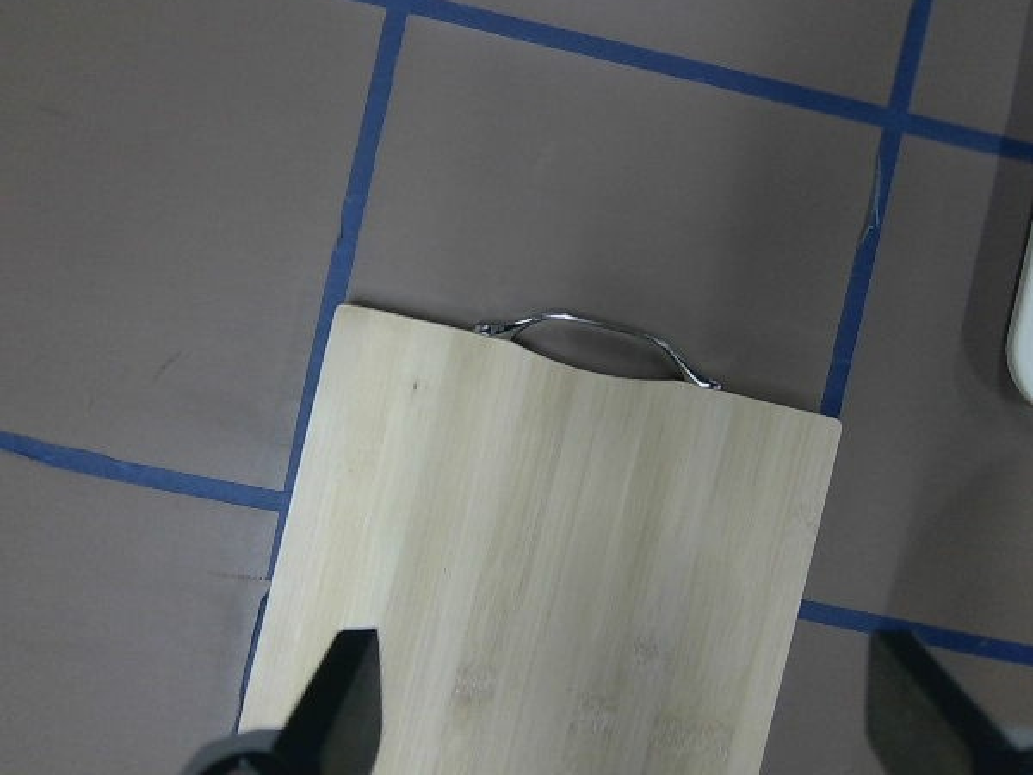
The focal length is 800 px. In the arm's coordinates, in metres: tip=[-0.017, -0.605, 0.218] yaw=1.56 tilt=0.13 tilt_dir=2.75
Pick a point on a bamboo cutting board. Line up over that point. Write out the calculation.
Bamboo cutting board: pixel (572, 550)
Spot straight below the gripper: (564, 494)
Error right in the image ≈ 0.003 m
Error up in the image ≈ -0.026 m
Image right, in the arm's axes = (cos(yaw), sin(yaw)) = (cos(1.56), sin(1.56)) = (0.011, 1.000)
Image up, in the arm's axes = (-sin(yaw), cos(yaw)) = (-1.000, 0.011)
Move = error right · image right + error up · image up = 0.003 · (0.011, 1.000) + (-0.026) · (-1.000, 0.011) = (0.026, 0.003) m
Goal = tip + move = (-0.017, -0.605) + (0.026, 0.003) = (0.009, -0.602) m
Length of the move = √(0.026² + 0.003²) = 0.026 m
Already lined up (within 0.02 m)? 0.026 ≥ 0.02, so no
